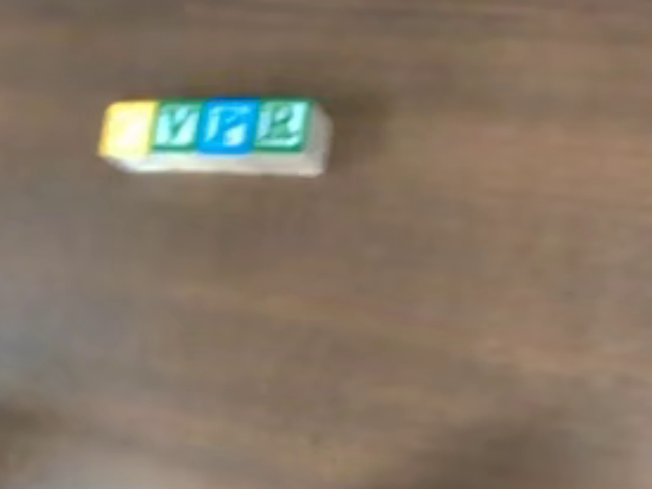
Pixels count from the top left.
Judging by eye, the spot at pixel x=250, y=343 is 0.404 metres from the camera.
The spot at pixel x=399, y=371 has a depth from the camera of 0.375 metres.
Seen from the camera, the spot at pixel x=593, y=153 lies at a depth of 0.371 metres.
Going straight from the spot at pixel x=373, y=195 to the spot at pixel x=518, y=24 covers 0.116 metres.
